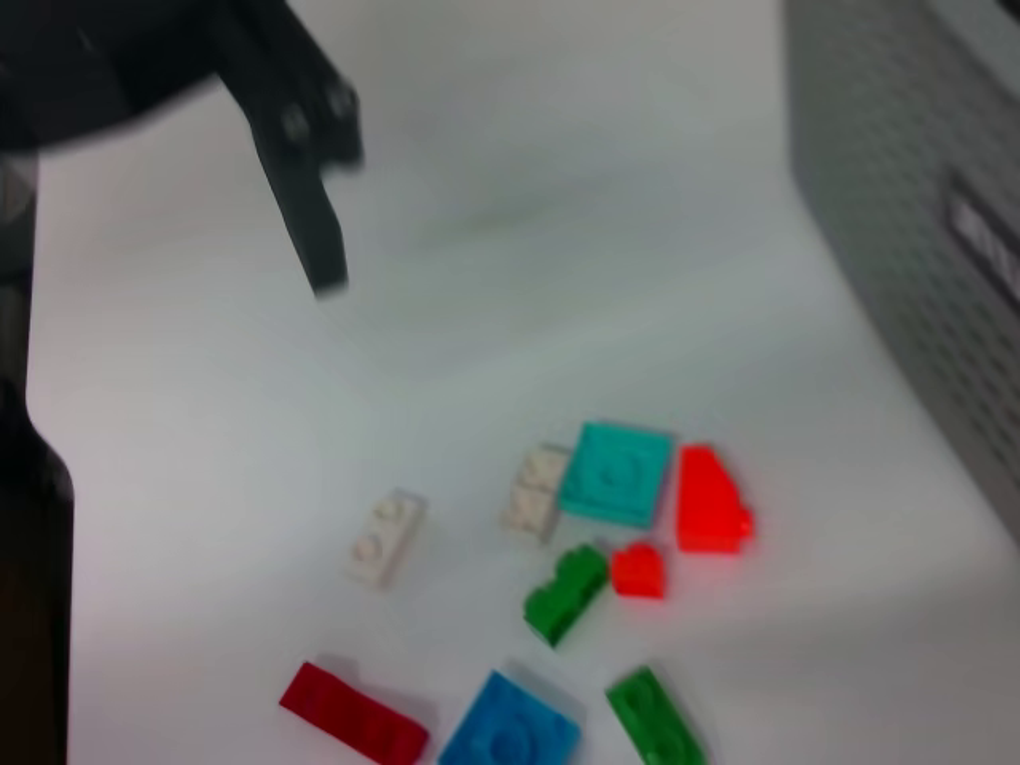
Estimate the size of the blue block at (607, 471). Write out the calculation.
True size ≈ 3.1 cm
Edge pixels: (571, 463), (661, 484)
Size in pixels = sqrt((661 - 571)^2 + (484 - 463)^2) = 92 px
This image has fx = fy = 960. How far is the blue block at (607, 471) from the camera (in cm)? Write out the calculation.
Distance from the camera = focal length * true size / size in pixels = 960 * 3.1 / 92 = 32.3 cm
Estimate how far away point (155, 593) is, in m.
0.35
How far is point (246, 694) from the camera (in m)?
0.32
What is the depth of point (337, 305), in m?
0.41
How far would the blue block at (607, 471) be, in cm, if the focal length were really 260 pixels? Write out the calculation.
Distance from the camera = focal length * true size / size in pixels = 260 * 3.1 / 92 = 8.8 cm
